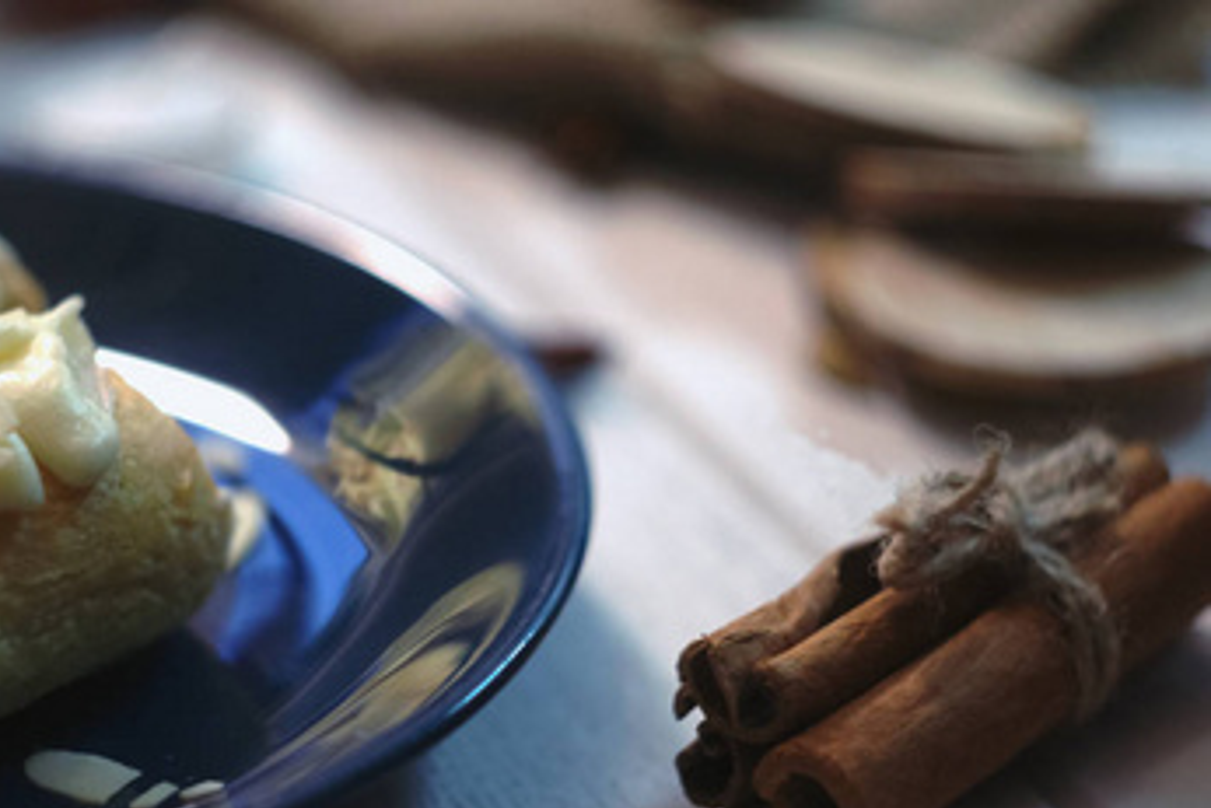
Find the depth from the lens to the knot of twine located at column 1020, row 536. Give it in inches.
12.4 inches from the camera.
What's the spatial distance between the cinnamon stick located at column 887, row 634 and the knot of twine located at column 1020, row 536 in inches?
Approximately 0.9 inches.
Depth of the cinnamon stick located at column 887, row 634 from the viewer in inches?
Around 12.2 inches.
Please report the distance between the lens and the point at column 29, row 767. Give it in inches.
It's about 11.7 inches away.
